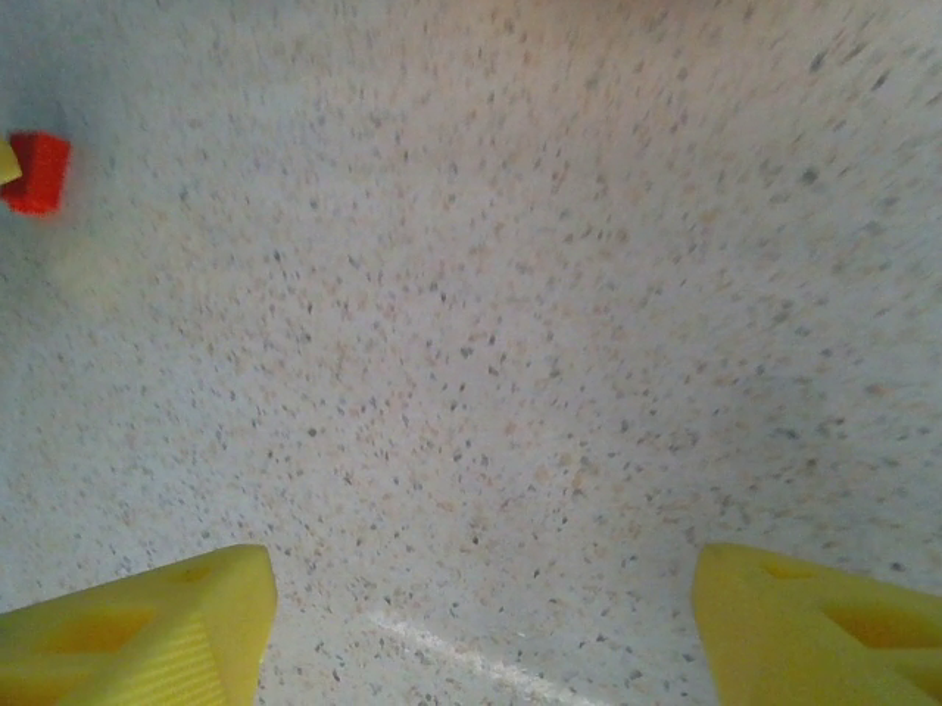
lateral gap from the fingertips to the red studded plastic brick (cm; count right as positive):
-23.6
axial distance tip to the red studded plastic brick (cm):
24.2
required vertical gripper shift to the red studded plastic brick, wrist frame (cm; use signs: + is up):
1.6
